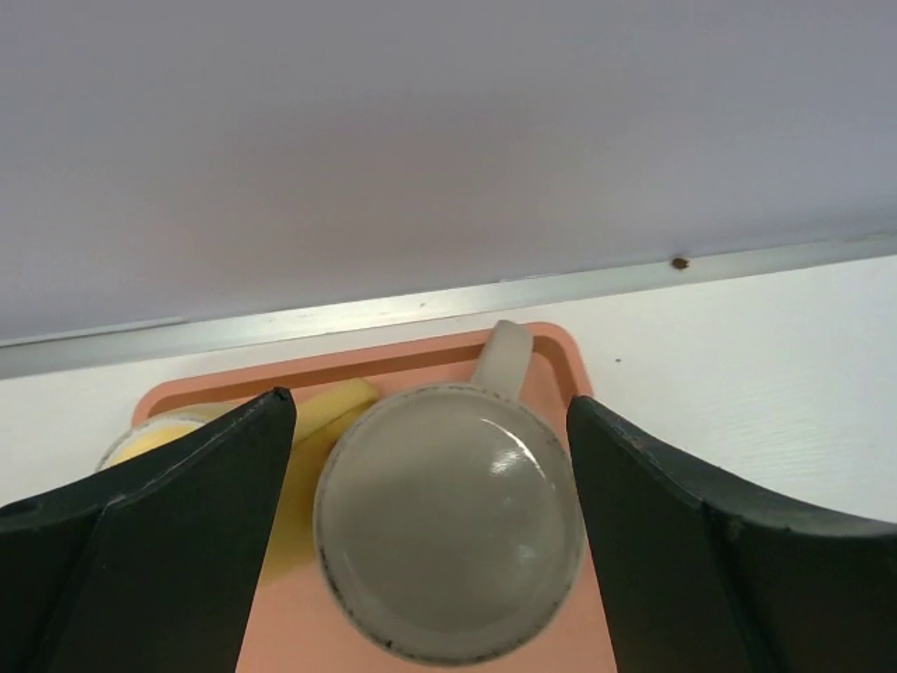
Q1. If they were exactly equal in size, which would fill more of the frame: the yellow cup located at (327, 421) or the pale mug located at (449, 519)?
A1. The pale mug

Q2. In 'the pale mug located at (449, 519) is ___ the camera than the yellow cup located at (327, 421)', which phrase, farther from or closer to, would make the sentence right?
A2. Closer to

